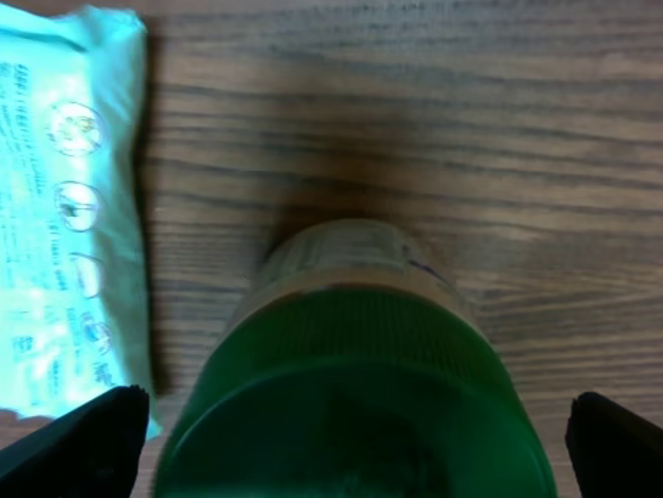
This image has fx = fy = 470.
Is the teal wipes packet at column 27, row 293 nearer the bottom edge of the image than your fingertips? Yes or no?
No

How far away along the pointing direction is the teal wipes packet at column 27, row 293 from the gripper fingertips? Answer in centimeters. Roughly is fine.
Approx. 4 cm

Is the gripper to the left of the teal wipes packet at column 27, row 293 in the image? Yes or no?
No

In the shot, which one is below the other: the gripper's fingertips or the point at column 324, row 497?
The point at column 324, row 497

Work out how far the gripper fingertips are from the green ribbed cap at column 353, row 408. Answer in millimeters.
Approx. 34 mm

